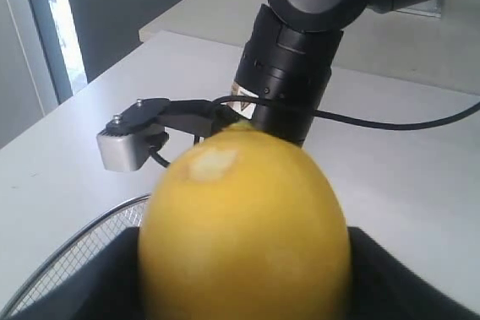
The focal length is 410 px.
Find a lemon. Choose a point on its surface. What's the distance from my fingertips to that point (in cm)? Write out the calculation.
Where the fingertips would meet: at (242, 255), depth ≈ 12.0 cm
Lemon: at (244, 250), depth ≈ 8.7 cm
Forward = object depth - fingertip depth = 8.7 - 12.0 = -3.3 cm
Right of the fingertips ≈ 0.0 cm
Down from the fingertips ≈ -1.0 cm
Distance = sqrt(forward^2 + right^2 + down^2) = sqrt((-3.3)^2 + 0.0^2 + (-1.0)^2) = 3.4 cm
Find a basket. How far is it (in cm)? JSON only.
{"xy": [95, 237], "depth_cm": 36.8}
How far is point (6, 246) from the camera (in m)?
0.424
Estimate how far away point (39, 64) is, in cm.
108.2
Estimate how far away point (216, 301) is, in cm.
8.6
